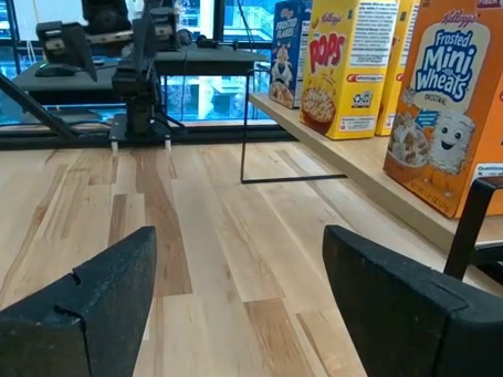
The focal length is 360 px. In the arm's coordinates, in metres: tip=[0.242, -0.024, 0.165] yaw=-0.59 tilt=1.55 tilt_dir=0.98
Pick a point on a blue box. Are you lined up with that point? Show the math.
Blue box: at (293, 11)
Going straight down, the gripper lands: below the picture
Gap right in the picture ≈ 0.086 m
Gap up in the picture ≈ 0.378 m
Picture right, in the arm's axes = (cos(yaw), sin(yaw)) = (cos(-0.59), sin(-0.59)) = (0.831, -0.556)
Picture up, in the arm's axes = (-sin(yaw), cos(yaw)) = (0.556, 0.831)
Move = gap right × picture right + gap up × picture up = 0.086 × (0.831, -0.556) + 0.378 × (0.556, 0.831) = (0.282, 0.266) m
Target = tip + move = (0.242, -0.024) + (0.282, 0.266) = (0.524, 0.242) m
Distance to move = √(0.282² + 0.266²) = 0.388 m
Lined up (within 0.02 m)? 0.388 ≥ 0.02, so no
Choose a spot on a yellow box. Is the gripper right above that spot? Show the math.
Yellow box: at (354, 12)
Going straight down, the gripper lands: below the picture
Gap right in the picture ≈ 0.101 m
Gap up in the picture ≈ 0.217 m
Picture right, in the arm's axes = (cos(yaw), sin(yaw)) = (cos(-0.59), sin(-0.59)) = (0.831, -0.556)
Picture up, in the arm's axes = (-sin(yaw), cos(yaw)) = (0.556, 0.831)
Move = gap right × picture right + gap up × picture up = 0.101 × (0.831, -0.556) + 0.217 × (0.556, 0.831) = (0.205, 0.124) m
Target = tip + move = (0.242, -0.024) + (0.205, 0.124) = (0.447, 0.100) m
Distance to move = √(0.205² + 0.124²) = 0.240 m
Lined up (within 0.02 m)? 0.240 ≥ 0.02, so no
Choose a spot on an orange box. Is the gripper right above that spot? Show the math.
Orange box: at (477, 106)
Going straight down, the gripper lands: below the picture
Gap right in the picture ≈ 0.123 m
Gap up in the picture ≈ 0.085 m
Picture right, in the arm's axes = (cos(yaw), sin(yaw)) = (cos(-0.59), sin(-0.59)) = (0.831, -0.556)
Picture up, in the arm's axes = (-sin(yaw), cos(yaw)) = (0.556, 0.831)
Move = gap right × picture right + gap up × picture up = 0.123 × (0.831, -0.556) + 0.085 × (0.556, 0.831) = (0.149, 0.002) m
Target = tip + move = (0.242, -0.024) + (0.149, 0.002) = (0.391, -0.022) m
Distance to move = √(0.149² + 0.002²) = 0.149 m
Lined up (within 0.02 m)? 0.149 ≥ 0.02, so no
